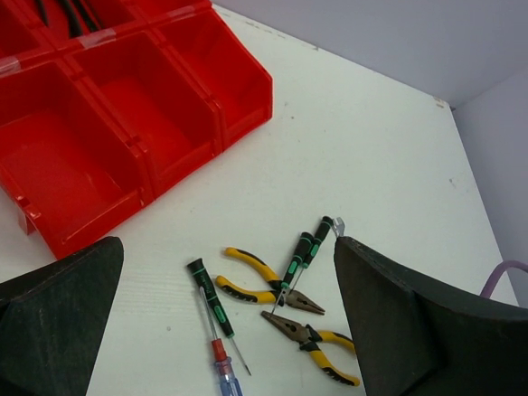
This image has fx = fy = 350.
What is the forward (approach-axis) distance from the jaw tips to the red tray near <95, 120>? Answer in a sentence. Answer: To be level with the red tray near <95, 120>, the gripper must still advance 0.214 m.
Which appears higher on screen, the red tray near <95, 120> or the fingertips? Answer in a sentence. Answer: The red tray near <95, 120> is higher in the shot.
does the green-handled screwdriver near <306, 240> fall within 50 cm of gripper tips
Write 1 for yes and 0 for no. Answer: 1
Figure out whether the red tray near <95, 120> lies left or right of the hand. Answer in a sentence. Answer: To bring the tool in line with the red tray near <95, 120>, nudge it left.
